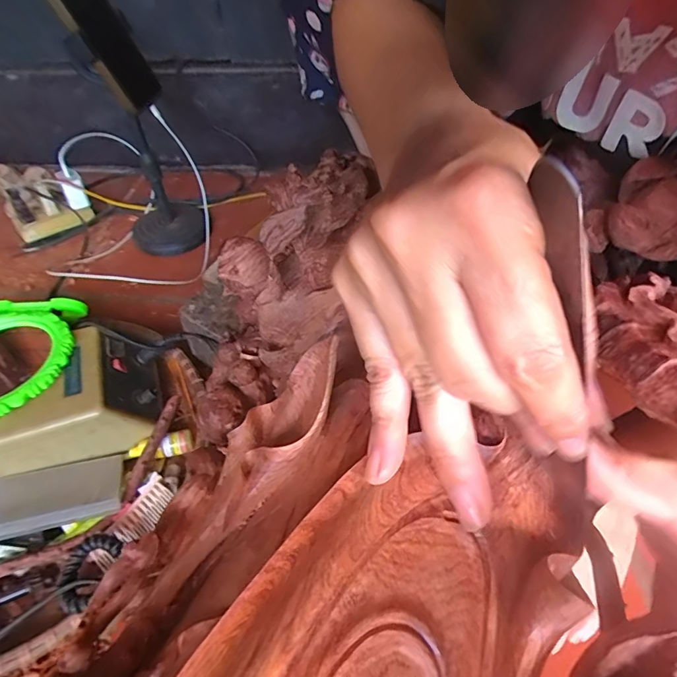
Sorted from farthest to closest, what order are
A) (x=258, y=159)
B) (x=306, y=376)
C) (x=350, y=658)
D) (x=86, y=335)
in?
(x=258, y=159) > (x=86, y=335) > (x=306, y=376) > (x=350, y=658)

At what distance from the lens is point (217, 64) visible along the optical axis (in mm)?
650

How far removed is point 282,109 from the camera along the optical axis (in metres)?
0.717

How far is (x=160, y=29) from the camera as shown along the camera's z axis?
58.6cm

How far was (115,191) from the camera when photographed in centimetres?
75.9

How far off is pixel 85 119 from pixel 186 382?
480 millimetres

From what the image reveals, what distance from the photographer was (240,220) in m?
0.697

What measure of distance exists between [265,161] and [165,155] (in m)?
0.166

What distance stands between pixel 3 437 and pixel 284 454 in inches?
12.14

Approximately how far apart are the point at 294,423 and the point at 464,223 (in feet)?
0.371

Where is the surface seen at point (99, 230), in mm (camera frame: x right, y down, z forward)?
(-354, -160, 667)

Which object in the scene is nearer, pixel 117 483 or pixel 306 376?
pixel 306 376

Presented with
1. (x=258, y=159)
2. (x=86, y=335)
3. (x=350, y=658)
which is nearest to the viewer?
(x=350, y=658)

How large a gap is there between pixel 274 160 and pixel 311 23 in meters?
0.375

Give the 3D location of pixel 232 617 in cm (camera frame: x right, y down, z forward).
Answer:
(-2.8, 7.3, 11.8)

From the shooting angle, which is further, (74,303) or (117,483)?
(74,303)

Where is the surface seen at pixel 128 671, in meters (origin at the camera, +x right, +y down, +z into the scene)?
(-0.067, 0.106, 0.144)

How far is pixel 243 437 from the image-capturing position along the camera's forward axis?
201 mm

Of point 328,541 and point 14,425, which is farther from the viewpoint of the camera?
point 14,425

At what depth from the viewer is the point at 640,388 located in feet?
0.417

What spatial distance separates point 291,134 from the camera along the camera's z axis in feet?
2.465

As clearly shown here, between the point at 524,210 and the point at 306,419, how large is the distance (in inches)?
4.50

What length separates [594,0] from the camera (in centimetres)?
19.9
